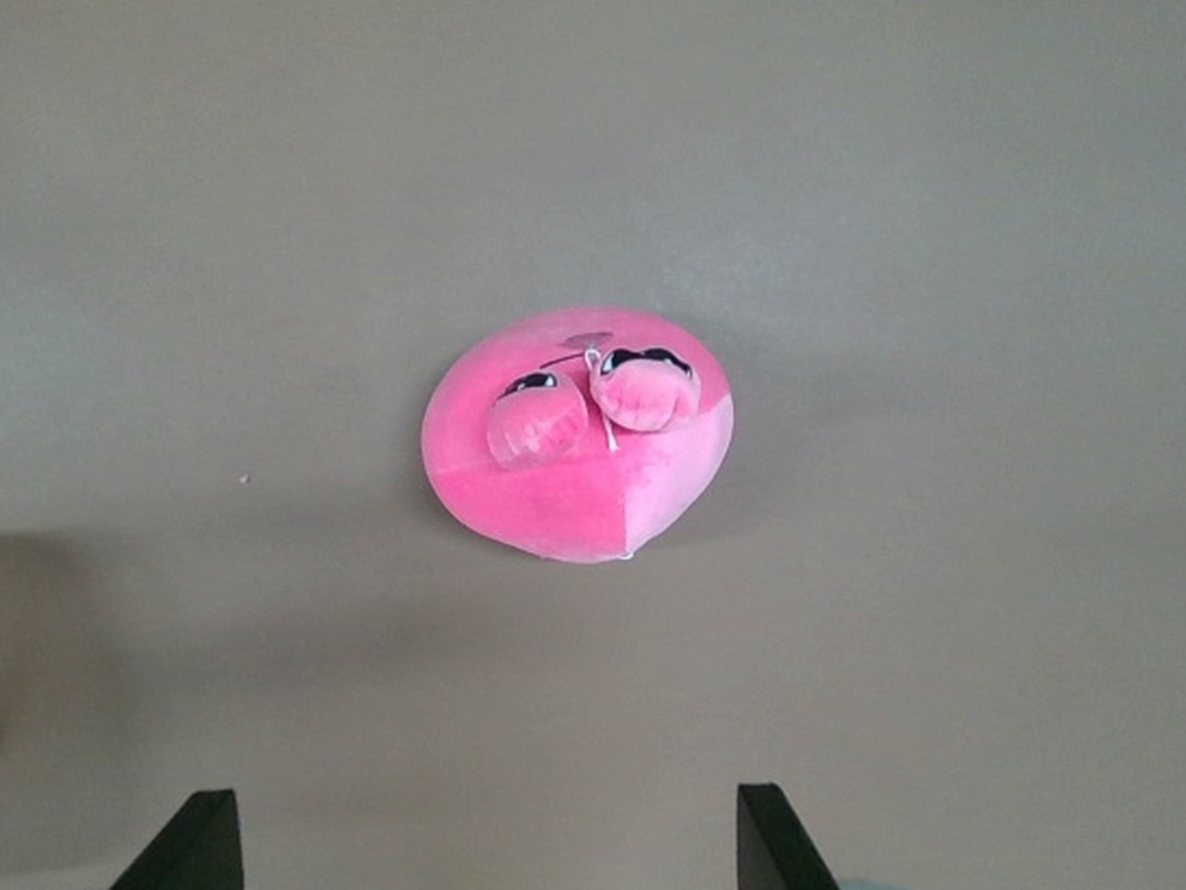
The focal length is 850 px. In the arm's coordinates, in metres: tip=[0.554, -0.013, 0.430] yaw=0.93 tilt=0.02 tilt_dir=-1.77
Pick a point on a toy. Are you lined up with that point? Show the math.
Toy: pixel (573, 434)
Spot straight below the gripper: (531, 529)
Error right in the image ≈ 0.023 m
Error up in the image ≈ 0.058 m
Image right, in the arm's axes = (cos(yaw), sin(yaw)) = (cos(0.93), sin(0.93)) = (0.598, 0.802)
Image up, in the arm's axes = (-sin(yaw), cos(yaw)) = (-0.802, 0.598)
Move = error right × image right + error up × image up = 0.023 × (0.598, 0.802) + 0.058 × (-0.802, 0.598) = (-0.033, 0.053) m
Target = tip + move = (0.554, -0.013) + (-0.033, 0.053) = (0.521, 0.040) m
Length of the move = √((-0.033)² + 0.053²) = 0.062 m
Lined up (within 0.02 m)? 0.062 ≥ 0.02, so no
